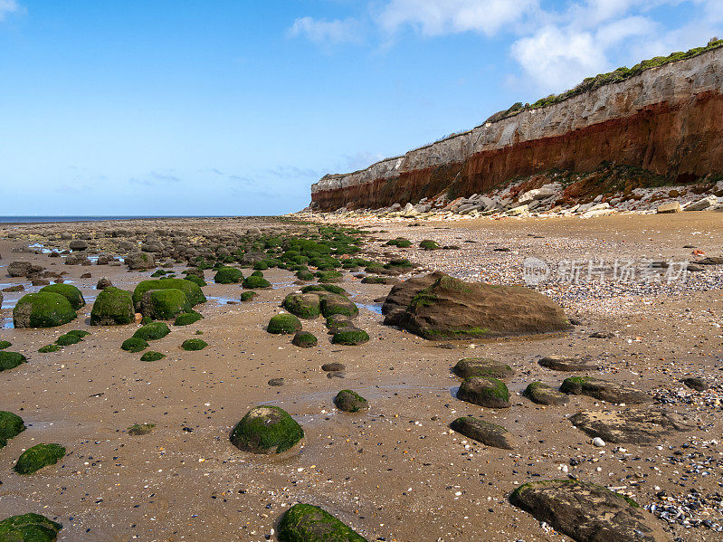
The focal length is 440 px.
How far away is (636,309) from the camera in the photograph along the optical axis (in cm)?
1101

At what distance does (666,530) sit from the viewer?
399 cm

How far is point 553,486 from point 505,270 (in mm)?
12821

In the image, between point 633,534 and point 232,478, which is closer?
point 633,534

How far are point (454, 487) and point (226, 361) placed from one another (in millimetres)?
5699

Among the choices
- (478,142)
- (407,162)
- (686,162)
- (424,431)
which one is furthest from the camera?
(407,162)

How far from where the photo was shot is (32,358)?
9266mm

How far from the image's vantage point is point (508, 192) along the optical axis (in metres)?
44.2

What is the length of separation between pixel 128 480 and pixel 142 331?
19.4ft

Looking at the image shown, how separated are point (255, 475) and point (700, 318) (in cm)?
1008

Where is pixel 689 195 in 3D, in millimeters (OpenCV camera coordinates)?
(20441, -4676, 27225)

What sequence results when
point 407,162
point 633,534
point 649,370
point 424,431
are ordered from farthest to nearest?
point 407,162 → point 649,370 → point 424,431 → point 633,534

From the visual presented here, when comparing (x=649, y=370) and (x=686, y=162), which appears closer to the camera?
(x=649, y=370)

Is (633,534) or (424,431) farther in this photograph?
(424,431)

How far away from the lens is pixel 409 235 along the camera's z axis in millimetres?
32558

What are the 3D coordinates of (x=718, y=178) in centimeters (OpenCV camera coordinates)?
(2187, -566, 2683)

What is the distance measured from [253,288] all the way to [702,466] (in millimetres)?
14171

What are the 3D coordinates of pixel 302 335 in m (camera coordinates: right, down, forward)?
(-1.34, 1.46, 9.99)

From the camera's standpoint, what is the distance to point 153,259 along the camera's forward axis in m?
25.2

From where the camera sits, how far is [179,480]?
5.10m

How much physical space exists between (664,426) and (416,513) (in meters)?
3.64

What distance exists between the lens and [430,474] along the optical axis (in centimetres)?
509

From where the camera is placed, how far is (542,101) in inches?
1792
